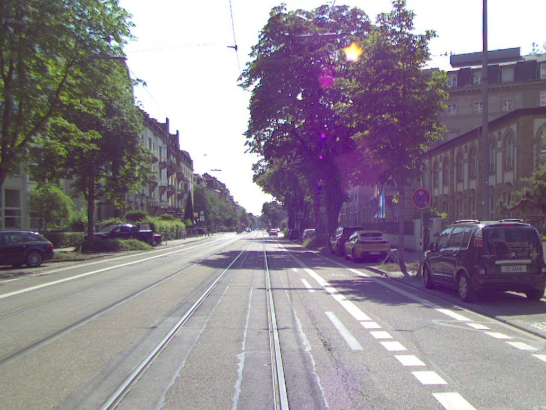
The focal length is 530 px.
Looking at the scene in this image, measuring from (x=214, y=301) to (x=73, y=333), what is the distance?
3377 millimetres

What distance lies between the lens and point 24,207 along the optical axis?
39.0m

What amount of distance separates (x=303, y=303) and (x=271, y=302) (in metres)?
0.76

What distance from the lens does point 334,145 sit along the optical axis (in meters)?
34.9

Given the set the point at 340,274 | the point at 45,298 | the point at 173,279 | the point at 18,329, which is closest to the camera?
the point at 18,329

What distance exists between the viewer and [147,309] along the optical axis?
9.65 meters

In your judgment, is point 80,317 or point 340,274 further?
point 340,274

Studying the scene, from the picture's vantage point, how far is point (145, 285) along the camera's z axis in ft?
45.5

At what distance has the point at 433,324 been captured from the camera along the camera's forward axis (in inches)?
312

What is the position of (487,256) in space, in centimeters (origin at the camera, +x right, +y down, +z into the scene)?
(424, 97, 1009)

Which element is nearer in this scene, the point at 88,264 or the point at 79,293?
the point at 79,293

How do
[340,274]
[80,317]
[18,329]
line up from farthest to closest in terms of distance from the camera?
[340,274] → [80,317] → [18,329]

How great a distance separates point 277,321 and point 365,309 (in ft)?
6.23

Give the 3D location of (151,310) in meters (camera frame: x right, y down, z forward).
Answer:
(-2.15, 1.83, 9.53)

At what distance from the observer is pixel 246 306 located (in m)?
9.86

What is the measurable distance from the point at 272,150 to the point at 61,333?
34.5m

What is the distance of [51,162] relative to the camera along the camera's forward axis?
3329 centimetres

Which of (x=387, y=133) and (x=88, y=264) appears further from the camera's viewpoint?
(x=88, y=264)

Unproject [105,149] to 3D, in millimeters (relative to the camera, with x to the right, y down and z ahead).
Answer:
(-10691, -3349, 35028)

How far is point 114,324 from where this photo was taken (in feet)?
26.8

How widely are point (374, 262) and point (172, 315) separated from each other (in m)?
15.1

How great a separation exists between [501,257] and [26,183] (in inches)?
1642

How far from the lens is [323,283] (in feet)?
45.3
